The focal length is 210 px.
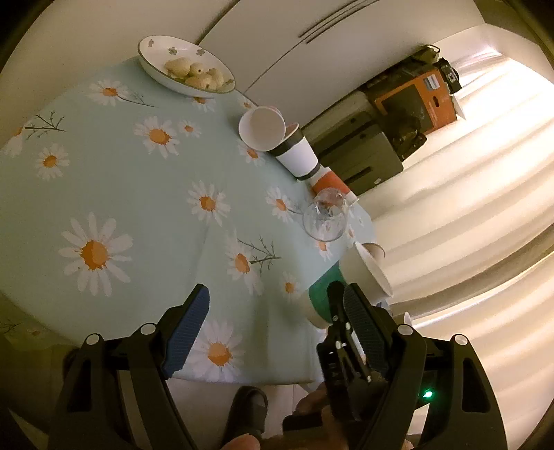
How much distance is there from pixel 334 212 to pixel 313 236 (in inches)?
2.46

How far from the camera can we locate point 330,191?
0.370 metres

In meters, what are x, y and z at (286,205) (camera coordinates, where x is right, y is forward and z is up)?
(0.013, 0.339, 0.041)

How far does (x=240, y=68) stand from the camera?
3.646 feet

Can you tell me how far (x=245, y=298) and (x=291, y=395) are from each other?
2.312 feet

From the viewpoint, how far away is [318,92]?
4.066 feet

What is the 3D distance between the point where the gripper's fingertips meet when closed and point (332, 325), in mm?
84

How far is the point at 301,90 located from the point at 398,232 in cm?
111.8

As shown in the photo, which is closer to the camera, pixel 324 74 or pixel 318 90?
pixel 324 74

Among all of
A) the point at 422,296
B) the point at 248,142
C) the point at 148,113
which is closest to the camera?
the point at 148,113

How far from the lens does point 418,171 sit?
1.071m

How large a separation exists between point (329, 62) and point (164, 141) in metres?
1.389

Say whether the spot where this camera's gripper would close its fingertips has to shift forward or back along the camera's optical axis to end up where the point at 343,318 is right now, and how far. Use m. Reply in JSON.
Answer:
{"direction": "forward", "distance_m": 0.046}

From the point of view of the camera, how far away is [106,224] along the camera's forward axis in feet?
0.438

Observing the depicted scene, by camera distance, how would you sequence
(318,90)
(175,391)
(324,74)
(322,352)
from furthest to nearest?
(318,90) > (324,74) > (175,391) > (322,352)

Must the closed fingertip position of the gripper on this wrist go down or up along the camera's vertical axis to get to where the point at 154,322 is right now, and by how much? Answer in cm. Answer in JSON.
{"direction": "down", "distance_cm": 3.5}

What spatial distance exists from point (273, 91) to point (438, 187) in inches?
48.26

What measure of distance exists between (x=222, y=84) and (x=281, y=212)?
24.8 cm

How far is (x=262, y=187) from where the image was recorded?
0.313 metres

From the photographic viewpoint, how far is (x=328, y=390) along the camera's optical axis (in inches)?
5.34

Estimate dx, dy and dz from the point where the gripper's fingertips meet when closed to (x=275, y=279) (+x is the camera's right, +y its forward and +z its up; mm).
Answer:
(-3, 123, -22)

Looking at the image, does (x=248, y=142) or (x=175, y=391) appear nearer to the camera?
(x=248, y=142)

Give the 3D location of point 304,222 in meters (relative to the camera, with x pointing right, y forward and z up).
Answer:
(0.045, 0.357, 0.015)

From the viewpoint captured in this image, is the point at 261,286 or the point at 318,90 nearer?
the point at 261,286

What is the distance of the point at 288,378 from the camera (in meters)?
0.198

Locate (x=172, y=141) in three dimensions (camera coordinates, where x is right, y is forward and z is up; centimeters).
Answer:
(-12.5, 21.8, 10.7)

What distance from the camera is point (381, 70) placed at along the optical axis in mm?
1029
